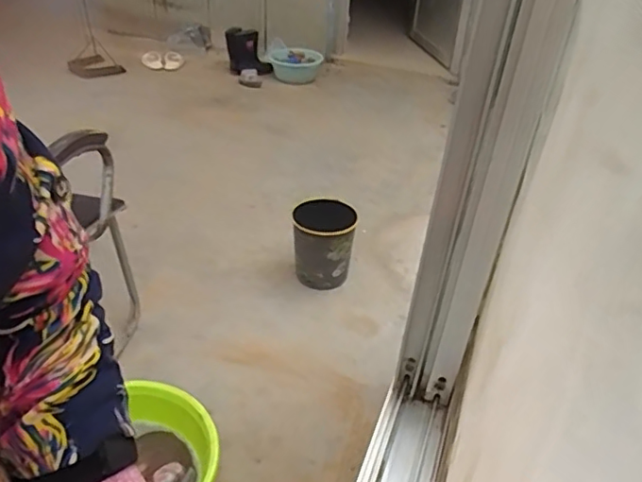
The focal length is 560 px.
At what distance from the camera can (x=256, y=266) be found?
2.035 metres

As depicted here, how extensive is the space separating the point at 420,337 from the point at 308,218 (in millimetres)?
1244

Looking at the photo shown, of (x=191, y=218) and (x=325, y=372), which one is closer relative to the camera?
(x=325, y=372)

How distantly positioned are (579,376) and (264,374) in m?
0.948

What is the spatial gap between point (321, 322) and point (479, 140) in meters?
1.396

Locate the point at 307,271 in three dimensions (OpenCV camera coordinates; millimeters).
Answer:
(-46, 104, 1888)

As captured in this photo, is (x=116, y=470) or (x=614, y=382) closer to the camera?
(x=116, y=470)

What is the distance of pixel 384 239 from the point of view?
218.8 cm

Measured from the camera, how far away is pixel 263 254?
207.5 centimetres

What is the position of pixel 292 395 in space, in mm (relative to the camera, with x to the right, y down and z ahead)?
(-81, 435, 1569)

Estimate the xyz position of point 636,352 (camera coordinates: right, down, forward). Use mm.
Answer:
(912, 323, 1610)

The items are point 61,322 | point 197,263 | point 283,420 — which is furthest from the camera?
point 197,263

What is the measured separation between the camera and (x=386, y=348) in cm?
170.6

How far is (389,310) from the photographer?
185.7cm

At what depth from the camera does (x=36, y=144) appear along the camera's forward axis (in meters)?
0.340

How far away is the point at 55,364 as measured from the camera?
35.8 cm

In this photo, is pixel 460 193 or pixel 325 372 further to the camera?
pixel 325 372

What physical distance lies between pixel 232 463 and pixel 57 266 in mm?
1130

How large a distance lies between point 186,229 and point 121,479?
80.18 inches

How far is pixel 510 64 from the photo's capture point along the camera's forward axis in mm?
406

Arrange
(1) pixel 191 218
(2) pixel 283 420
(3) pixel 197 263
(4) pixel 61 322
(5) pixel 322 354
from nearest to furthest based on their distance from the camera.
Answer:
(4) pixel 61 322, (2) pixel 283 420, (5) pixel 322 354, (3) pixel 197 263, (1) pixel 191 218

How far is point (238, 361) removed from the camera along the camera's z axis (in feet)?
5.449

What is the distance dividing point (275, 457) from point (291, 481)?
78mm
